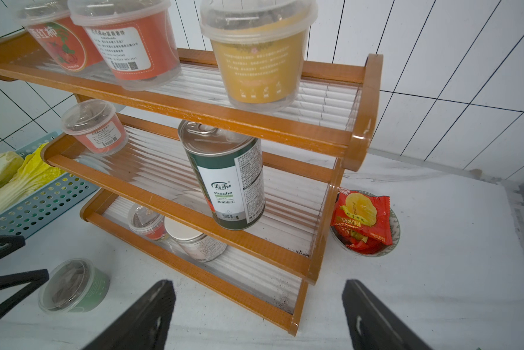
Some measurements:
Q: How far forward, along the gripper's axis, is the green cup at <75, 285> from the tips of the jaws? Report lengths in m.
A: Roughly 0.151 meters
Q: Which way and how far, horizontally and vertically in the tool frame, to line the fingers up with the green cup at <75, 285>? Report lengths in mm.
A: Left by 302 millimeters, then down by 205 millimeters
